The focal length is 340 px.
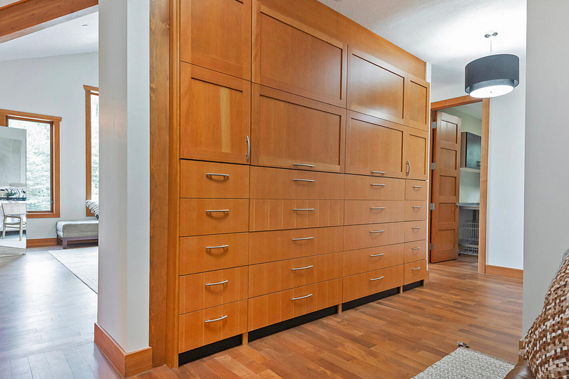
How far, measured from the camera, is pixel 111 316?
1939mm

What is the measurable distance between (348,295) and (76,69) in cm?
682

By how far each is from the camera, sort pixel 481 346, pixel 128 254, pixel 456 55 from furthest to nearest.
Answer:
pixel 456 55 > pixel 481 346 > pixel 128 254

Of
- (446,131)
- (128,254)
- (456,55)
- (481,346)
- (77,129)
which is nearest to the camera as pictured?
(128,254)

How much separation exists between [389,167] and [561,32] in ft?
5.60

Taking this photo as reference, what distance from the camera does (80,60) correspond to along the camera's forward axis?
6.84m

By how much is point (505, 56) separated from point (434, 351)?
266 cm

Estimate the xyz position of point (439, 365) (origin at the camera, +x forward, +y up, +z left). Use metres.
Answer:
(1.88, -1.00, -0.87)

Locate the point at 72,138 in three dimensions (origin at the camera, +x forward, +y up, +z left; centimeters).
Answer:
(666, 96, 406)

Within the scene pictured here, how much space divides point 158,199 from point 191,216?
0.66 feet

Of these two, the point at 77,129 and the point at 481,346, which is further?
the point at 77,129

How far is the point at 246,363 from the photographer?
1902 millimetres

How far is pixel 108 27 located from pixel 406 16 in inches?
94.7

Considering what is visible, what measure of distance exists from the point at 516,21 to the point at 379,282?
267 cm

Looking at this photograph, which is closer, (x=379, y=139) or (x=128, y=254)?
(x=128, y=254)

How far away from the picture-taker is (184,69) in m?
1.91

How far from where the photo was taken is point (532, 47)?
1851mm

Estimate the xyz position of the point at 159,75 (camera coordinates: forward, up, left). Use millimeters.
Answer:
(1887, 611, 673)

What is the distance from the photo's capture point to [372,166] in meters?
3.10

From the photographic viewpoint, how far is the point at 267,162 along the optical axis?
227 centimetres

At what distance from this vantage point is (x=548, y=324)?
3.05 feet

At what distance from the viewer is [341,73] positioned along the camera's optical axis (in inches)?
112

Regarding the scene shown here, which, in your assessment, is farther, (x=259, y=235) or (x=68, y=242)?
(x=68, y=242)
